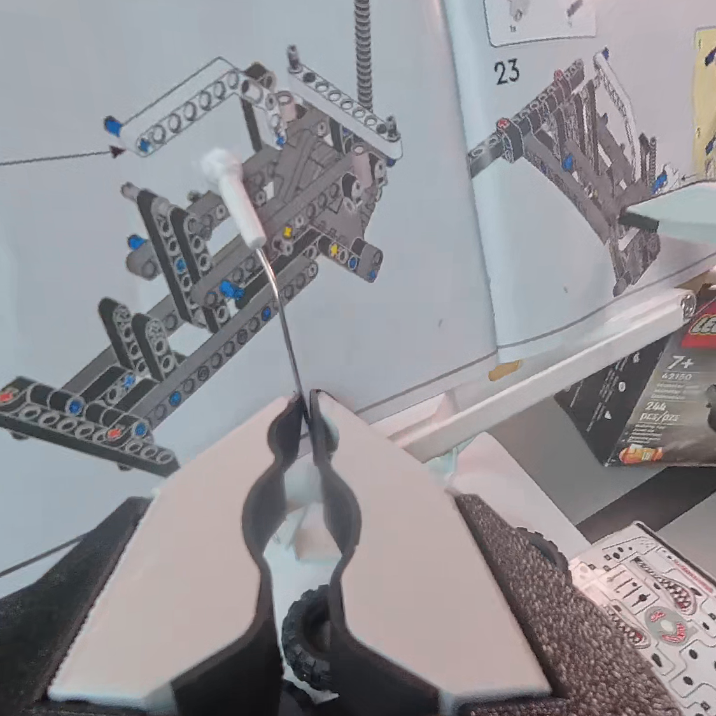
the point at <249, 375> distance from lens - 146 millimeters.
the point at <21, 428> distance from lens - 115 millimeters.
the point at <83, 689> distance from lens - 54 millimeters.
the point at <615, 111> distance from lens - 228 millimeters.
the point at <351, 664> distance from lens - 66 millimeters.
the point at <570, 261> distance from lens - 217 millimeters.
